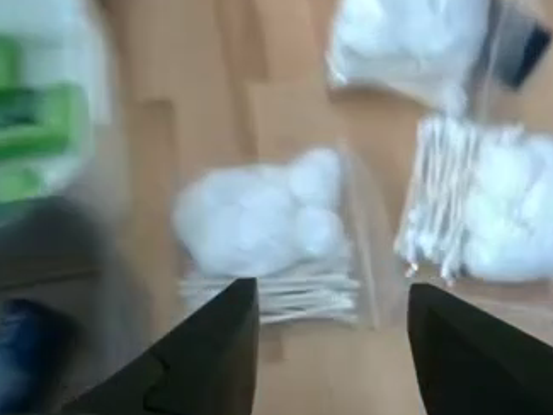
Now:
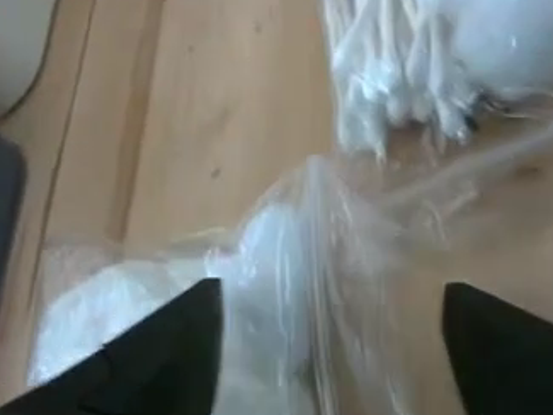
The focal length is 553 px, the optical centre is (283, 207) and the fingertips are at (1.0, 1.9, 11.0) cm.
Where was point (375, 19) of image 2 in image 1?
[431, 212]
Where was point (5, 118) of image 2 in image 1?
[122, 233]
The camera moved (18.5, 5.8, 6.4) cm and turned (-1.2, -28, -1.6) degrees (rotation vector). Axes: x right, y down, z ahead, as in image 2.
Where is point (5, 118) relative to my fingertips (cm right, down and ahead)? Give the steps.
In image 1: (122, 233)
Lens distortion: small
Corrected for the turn = (122, 233) rotated by (1.2, 28, 1.6) degrees = (398, 220)
Parallax in x = 398 - 5 = 393 px
Pixels from centre = 398 - 283 = 115 px
Depth = (focal length * move right - pixels from centre * move ahead) / parallax = (553 * 18.5 - 115 * 6.4) / 393 = (10230.5 - 736) / 393 = 9494.5 / 393 = 24.2 cm
Right of the camera = (x - centre x) * depth / focal length = (5 - 283) * 24.2 / 553 = -12.2 cm
Down from the camera = (y - centre y) * depth / focal length = (118 - 207) * 24.2 / 553 = -3.9 cm
From the fingertips = (right, down, depth) - fingertips = (-12.2, -3.9, 24.2) - (1.0, 1.9, 11.0) = (-13.2, -5.8, 13.2) cm
Between the fingers? no
